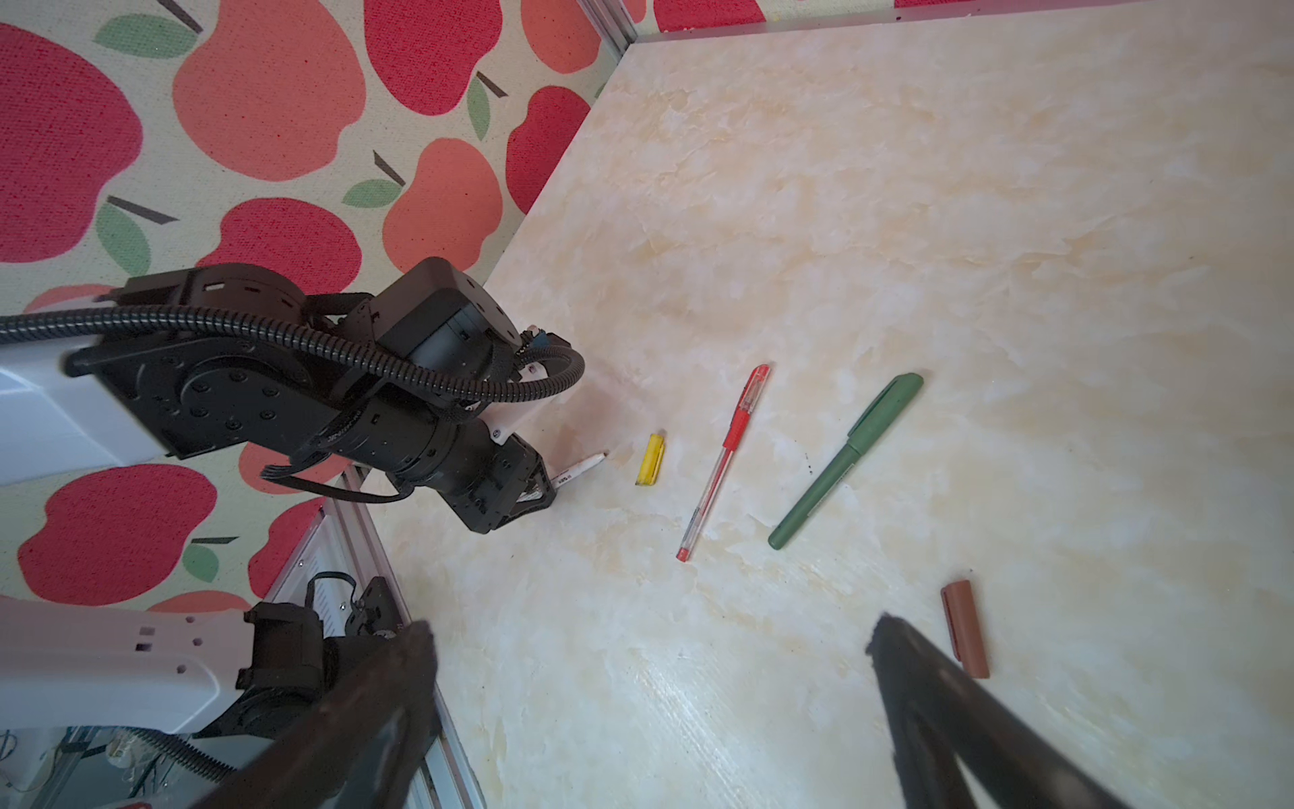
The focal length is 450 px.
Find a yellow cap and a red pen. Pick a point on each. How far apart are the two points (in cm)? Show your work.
Yellow cap: at (650, 459), depth ≈ 37.5 cm
Red pen: at (724, 456), depth ≈ 34.5 cm
Offset across the image ≈ 5.6 cm
Depth offset = 37.5 - 34.5 = 3.0 cm
Distance = √(offset across the image² + depth offset²) = √(5.6² + 3.0²) = 6.4 cm
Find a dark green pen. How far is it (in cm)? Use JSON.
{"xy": [839, 467], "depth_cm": 29.2}
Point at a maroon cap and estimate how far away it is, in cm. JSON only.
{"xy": [965, 629], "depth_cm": 23.2}
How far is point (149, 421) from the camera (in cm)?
18.7
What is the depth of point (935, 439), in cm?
27.6
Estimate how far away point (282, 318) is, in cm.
20.4
